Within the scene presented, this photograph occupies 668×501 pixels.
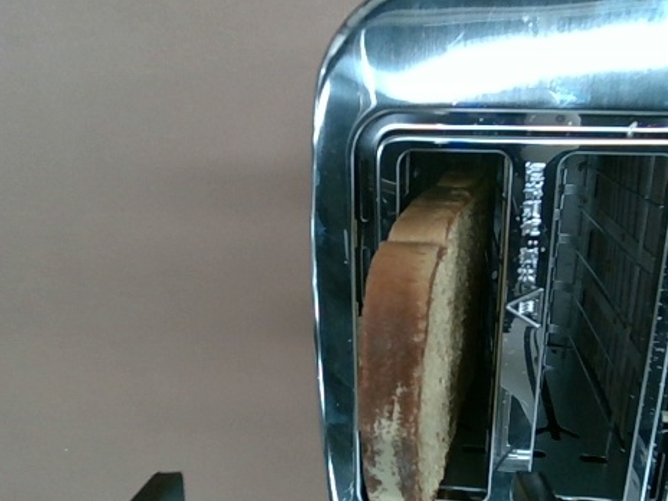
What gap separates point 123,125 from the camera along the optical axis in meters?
0.402

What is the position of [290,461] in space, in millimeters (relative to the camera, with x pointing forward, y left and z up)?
(452, 35, -172)

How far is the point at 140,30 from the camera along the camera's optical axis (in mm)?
381

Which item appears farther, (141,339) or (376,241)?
(141,339)

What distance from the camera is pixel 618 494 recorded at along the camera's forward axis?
0.206 metres

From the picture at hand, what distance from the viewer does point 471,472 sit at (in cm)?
21.6

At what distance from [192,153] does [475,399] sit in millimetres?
267

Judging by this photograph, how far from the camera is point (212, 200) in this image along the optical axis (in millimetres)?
403

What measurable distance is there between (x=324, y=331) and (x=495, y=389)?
0.220ft

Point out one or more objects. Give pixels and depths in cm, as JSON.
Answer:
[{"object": "upright bread slice", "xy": [418, 369], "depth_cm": 15.2}]

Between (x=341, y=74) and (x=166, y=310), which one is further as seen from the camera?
(x=166, y=310)

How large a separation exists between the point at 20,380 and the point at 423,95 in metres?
0.456

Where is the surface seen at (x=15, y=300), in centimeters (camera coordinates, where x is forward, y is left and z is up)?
(46.5, 25.2, -4.0)

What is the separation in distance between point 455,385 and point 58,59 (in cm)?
35.1

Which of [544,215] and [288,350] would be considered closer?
[544,215]

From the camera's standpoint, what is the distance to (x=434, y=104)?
0.175 metres

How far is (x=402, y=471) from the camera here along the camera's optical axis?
161mm

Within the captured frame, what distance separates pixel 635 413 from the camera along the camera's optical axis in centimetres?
19.5
